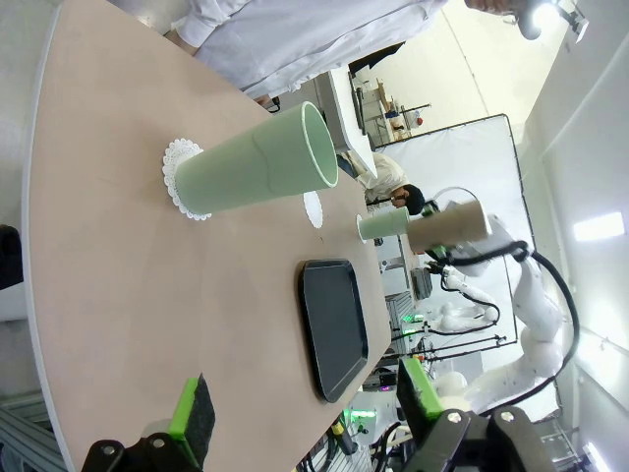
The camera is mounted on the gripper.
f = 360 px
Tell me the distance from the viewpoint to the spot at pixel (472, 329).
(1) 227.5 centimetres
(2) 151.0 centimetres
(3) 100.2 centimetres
1
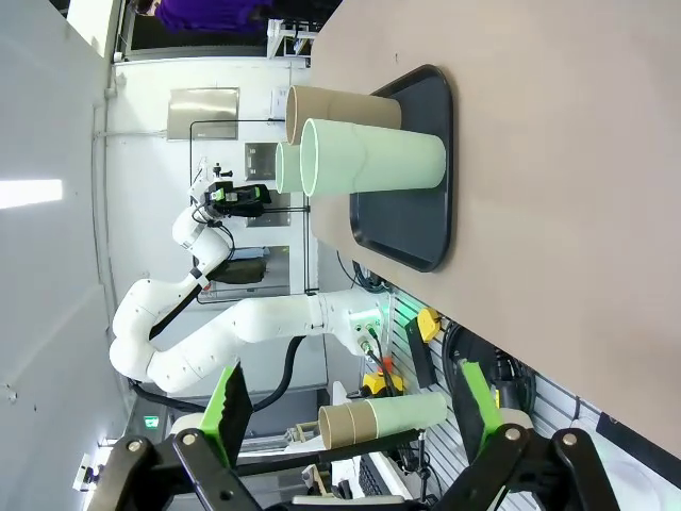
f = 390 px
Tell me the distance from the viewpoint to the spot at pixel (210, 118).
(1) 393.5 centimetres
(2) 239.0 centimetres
1
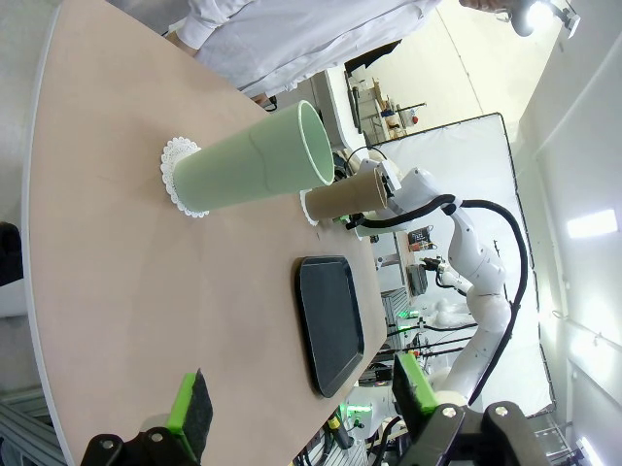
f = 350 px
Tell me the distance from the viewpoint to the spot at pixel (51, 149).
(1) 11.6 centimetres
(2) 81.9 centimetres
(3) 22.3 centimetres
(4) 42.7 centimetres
3
